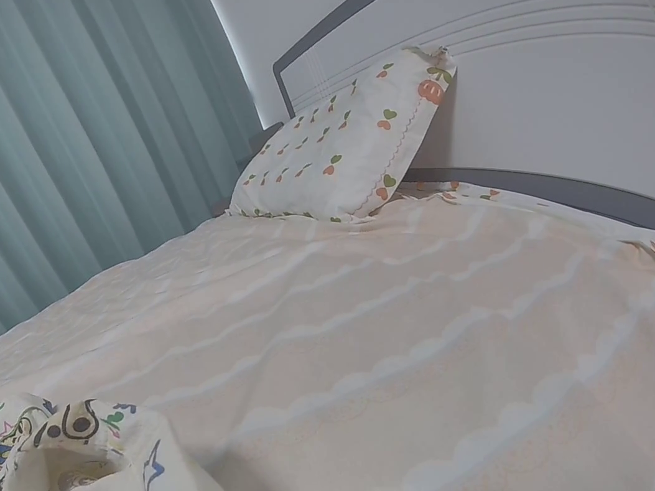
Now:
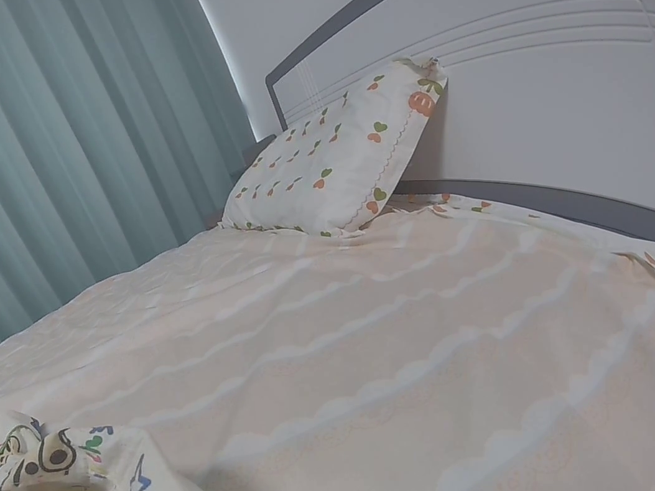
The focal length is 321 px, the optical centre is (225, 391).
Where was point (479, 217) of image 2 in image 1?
[488, 204]
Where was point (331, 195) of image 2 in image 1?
[341, 181]
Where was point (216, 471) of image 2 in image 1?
[234, 446]
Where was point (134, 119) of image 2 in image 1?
[140, 107]
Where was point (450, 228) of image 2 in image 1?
[459, 214]
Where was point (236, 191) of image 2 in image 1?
[244, 178]
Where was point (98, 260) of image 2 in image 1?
[105, 249]
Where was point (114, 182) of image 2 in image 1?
[120, 170]
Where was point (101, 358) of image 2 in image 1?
[112, 341]
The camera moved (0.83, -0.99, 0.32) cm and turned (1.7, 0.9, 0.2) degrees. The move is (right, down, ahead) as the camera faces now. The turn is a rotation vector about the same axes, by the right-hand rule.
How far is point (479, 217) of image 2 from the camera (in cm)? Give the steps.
Match in image 1: (488, 204)
Lens distortion: too large to triangulate
Depth ~ 31.4 cm
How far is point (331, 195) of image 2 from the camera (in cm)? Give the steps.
Match in image 1: (341, 181)
Lens distortion: too large to triangulate
Depth ~ 45.8 cm
